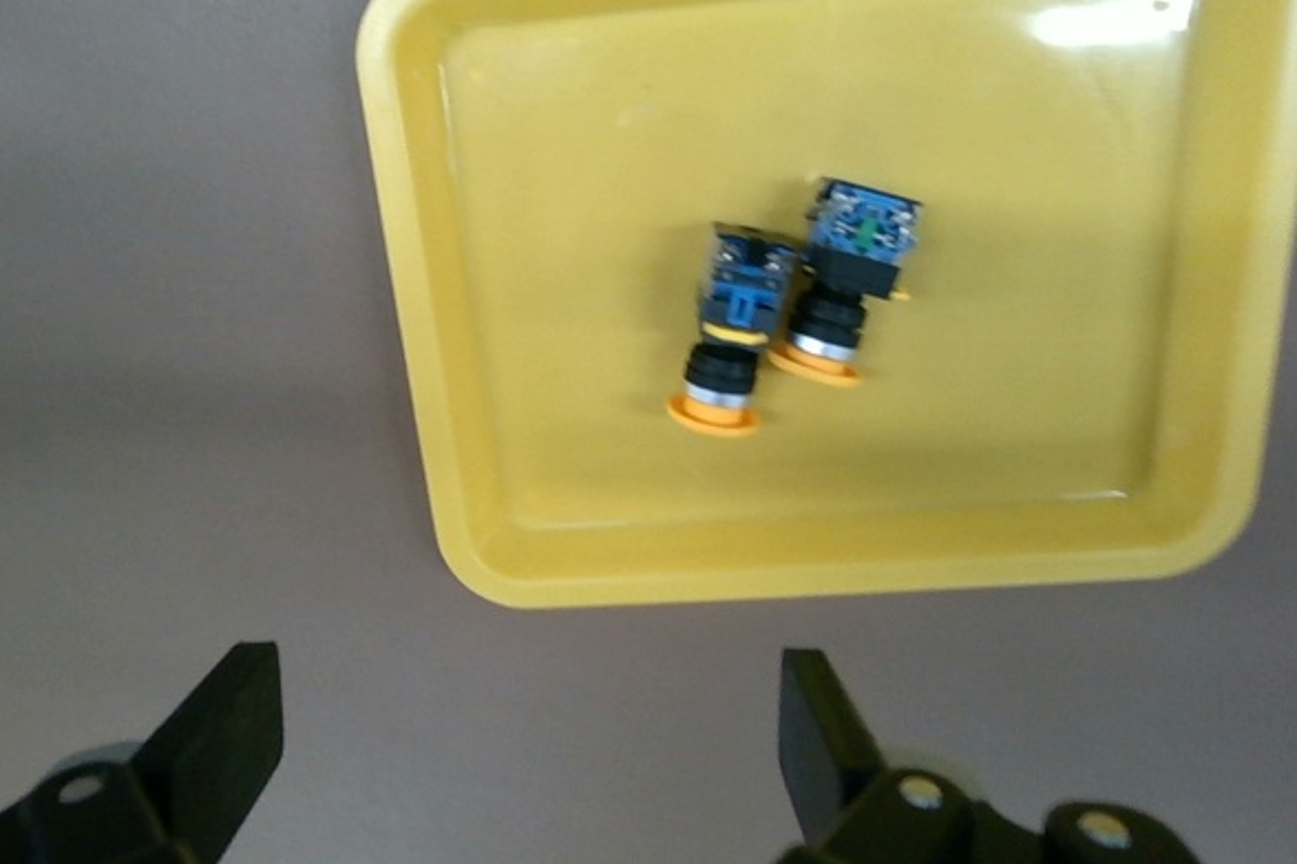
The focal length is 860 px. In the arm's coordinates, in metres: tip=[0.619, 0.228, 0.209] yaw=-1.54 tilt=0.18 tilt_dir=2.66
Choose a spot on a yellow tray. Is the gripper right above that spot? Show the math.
Yellow tray: pixel (1059, 65)
Where the gripper would land: (608, 363)
Offset right in the image ≈ 0.173 m
Offset up in the image ≈ 0.121 m
Image right, in the arm's axes = (cos(yaw), sin(yaw)) = (cos(-1.54), sin(-1.54)) = (0.031, -1.000)
Image up, in the arm's axes = (-sin(yaw), cos(yaw)) = (1.000, 0.031)
Move = offset right × image right + offset up × image up = 0.173 × (0.031, -1.000) + 0.121 × (1.000, 0.031) = (0.126, -0.169) m
New position = tip + move = (0.619, 0.228) + (0.126, -0.169) = (0.745, 0.059) m
Distance to move = √(0.126² + (-0.169)²) = 0.211 m
Lined up (within 0.02 m)? 0.211 ≥ 0.02, so no
